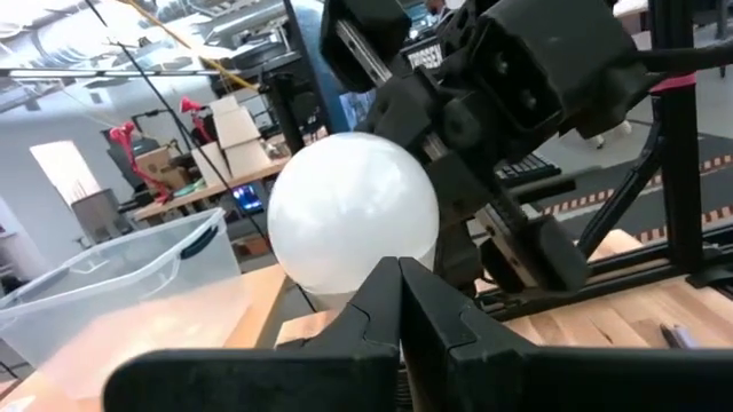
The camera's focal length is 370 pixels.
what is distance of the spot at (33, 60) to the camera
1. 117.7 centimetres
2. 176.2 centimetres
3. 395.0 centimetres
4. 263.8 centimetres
3
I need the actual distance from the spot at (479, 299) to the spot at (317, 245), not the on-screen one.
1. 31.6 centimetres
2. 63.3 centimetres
2
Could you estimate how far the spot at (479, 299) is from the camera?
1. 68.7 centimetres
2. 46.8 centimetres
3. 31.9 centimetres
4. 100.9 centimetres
1
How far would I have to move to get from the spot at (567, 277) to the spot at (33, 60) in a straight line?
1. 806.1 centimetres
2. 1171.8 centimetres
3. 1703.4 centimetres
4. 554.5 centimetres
4
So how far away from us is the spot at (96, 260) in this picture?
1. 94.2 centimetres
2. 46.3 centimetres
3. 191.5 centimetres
1
